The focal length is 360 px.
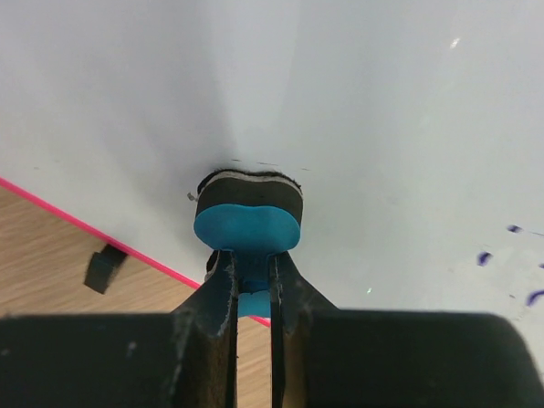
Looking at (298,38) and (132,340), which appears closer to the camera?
(132,340)

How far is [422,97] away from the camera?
0.374 ft

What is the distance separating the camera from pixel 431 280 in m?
0.166

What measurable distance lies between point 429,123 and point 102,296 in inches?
7.91

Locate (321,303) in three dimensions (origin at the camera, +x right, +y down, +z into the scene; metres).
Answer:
(0.012, 0.024, 0.086)

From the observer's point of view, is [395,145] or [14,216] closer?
[395,145]

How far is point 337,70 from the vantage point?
11.0 centimetres

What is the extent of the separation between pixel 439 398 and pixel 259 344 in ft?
0.735

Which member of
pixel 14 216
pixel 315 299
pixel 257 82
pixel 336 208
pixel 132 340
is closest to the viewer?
pixel 132 340

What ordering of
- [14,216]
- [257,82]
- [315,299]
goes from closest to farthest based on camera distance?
[315,299] < [257,82] < [14,216]

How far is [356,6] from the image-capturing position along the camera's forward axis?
10.1cm

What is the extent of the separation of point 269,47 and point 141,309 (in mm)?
180

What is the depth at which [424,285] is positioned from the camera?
0.168 meters

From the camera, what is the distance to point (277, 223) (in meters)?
0.117

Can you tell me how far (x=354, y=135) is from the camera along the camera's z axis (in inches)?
4.85

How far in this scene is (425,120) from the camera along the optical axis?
119mm

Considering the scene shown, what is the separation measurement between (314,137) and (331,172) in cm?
1.7

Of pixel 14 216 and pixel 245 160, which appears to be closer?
pixel 245 160

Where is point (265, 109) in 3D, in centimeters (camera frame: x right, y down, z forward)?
(-0.2, -3.1, 11.9)

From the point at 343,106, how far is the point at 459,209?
0.220 ft

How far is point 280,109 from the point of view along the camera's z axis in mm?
118

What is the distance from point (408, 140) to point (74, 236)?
188 mm

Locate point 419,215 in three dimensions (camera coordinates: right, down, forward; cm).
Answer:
(6.0, 0.5, 14.6)
